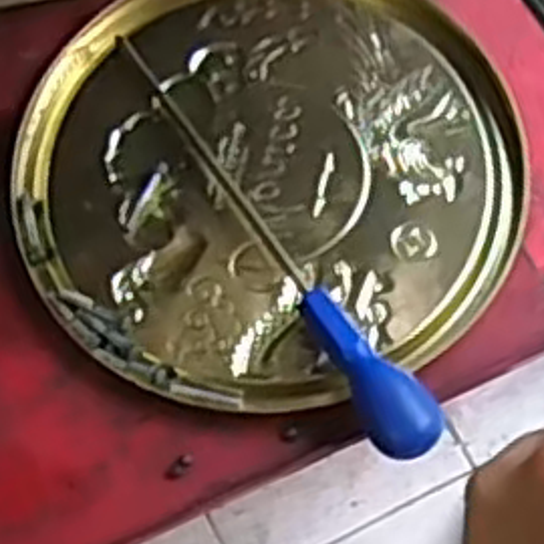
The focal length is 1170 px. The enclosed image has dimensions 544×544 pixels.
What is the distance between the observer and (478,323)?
0.602m

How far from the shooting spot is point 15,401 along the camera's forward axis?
589 mm

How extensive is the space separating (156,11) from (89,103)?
70 millimetres

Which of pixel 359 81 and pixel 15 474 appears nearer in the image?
pixel 15 474

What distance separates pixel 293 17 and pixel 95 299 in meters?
0.199

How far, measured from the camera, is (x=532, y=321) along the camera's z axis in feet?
1.977

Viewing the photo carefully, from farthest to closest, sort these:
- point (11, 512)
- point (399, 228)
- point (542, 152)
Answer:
1. point (542, 152)
2. point (399, 228)
3. point (11, 512)

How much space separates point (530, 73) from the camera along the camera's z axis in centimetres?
91.7

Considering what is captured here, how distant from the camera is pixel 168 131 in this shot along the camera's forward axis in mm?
644

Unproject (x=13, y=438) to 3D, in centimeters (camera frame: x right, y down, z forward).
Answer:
(-13.2, 8.4, 58.1)

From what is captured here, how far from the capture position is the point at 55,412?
58.8cm

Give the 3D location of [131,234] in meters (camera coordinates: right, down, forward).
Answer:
(-0.074, -0.020, 0.618)

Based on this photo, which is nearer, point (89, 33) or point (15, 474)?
point (15, 474)

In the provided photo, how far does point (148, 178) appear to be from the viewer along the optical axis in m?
0.632

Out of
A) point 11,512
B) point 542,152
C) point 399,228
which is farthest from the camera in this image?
point 542,152

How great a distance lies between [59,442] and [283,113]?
0.216 meters

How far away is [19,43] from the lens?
0.675 m

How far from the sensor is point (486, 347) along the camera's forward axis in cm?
59.9

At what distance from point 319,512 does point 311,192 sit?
0.348 meters

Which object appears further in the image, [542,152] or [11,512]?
[542,152]

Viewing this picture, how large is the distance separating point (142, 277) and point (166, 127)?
0.089 m

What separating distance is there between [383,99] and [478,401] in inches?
13.75

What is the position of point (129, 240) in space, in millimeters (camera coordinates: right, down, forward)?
(-75, -16, 617)
